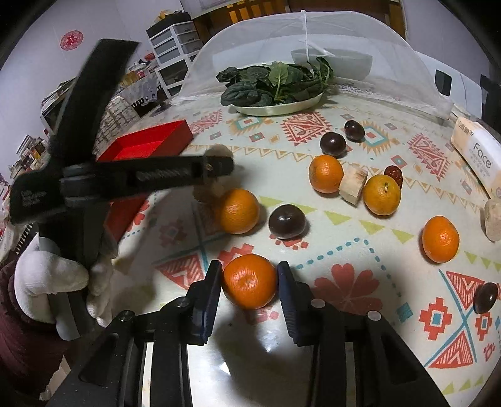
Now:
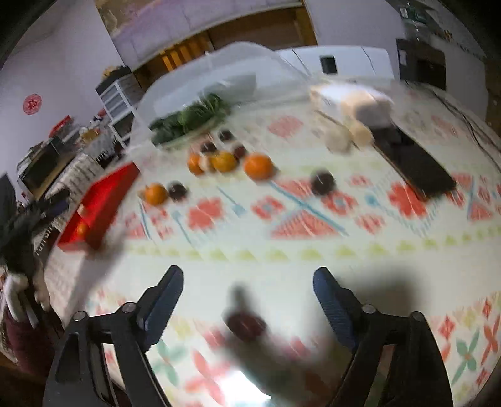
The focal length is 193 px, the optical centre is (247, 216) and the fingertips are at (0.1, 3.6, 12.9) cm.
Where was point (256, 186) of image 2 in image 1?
[426, 270]
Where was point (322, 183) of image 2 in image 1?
[490, 299]
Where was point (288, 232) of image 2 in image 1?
[445, 365]
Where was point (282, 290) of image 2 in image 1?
out of view
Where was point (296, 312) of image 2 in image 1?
out of view
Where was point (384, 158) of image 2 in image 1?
out of view
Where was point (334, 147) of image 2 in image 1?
[491, 232]
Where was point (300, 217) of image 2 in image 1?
[458, 344]
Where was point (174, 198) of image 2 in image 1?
[277, 230]
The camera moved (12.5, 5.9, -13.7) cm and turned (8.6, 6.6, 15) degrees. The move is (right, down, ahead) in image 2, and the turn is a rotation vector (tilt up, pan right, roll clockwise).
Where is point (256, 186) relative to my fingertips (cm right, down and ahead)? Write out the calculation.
In image 1: (426, 270)
Lens distortion: too large to triangulate
Estimated depth ~ 24.6 cm
Right of the camera = (x - centre x) * depth / focal length = (256 - 247) * 24.6 / 193 = 1.1 cm
Down from the camera = (y - centre y) * depth / focal length = (186 - 216) * 24.6 / 193 = -3.8 cm
From the fingertips = (right, down, depth) - fingertips = (1.1, -3.8, 24.6) - (0.1, 3.6, 12.9) = (1.0, -7.4, 11.7) cm
If I closed now, would that point be between the fingertips? no
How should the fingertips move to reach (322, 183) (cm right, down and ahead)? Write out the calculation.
In image 1: (490, 299)
Lens distortion: too large to triangulate
Estimated depth ~ 18.7 cm
Right of the camera ~ 7.7 cm
Down from the camera ~ -3.4 cm
From the fingertips = (right, down, depth) - fingertips = (7.7, -3.4, 18.7) - (0.1, 3.6, 12.9) = (7.6, -7.0, 5.8) cm
If I closed now, would that point be between the fingertips? no
